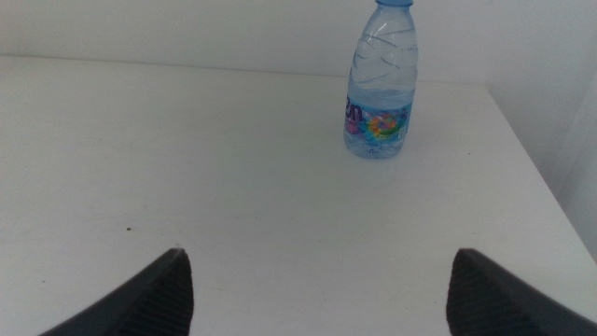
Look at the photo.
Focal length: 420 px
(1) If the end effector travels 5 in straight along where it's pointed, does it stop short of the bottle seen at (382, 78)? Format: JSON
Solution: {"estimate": true}
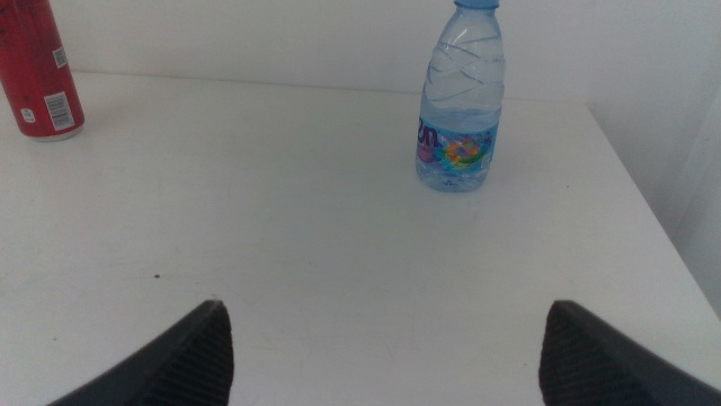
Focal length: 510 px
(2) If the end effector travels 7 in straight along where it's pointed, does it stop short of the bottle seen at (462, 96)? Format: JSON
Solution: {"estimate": true}
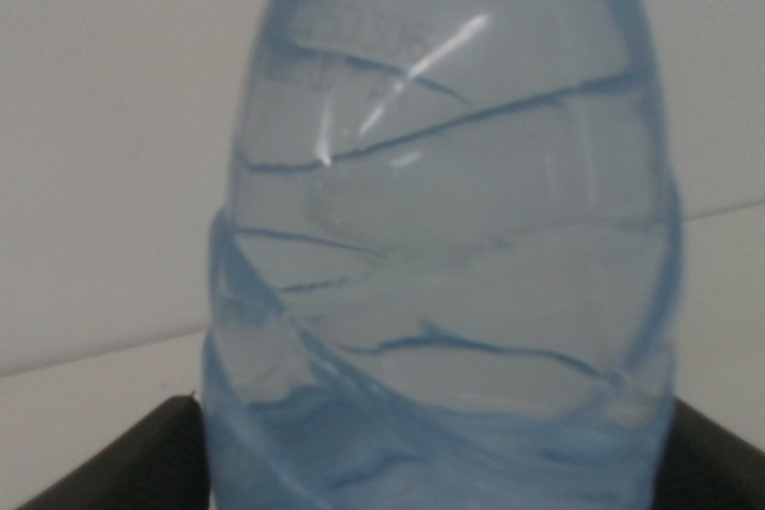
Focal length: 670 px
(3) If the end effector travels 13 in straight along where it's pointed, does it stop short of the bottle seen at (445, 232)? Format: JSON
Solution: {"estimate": false}
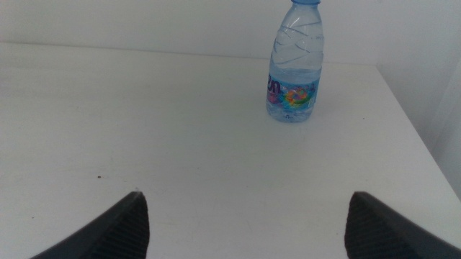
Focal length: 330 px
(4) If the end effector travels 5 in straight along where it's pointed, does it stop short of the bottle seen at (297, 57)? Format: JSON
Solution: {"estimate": true}
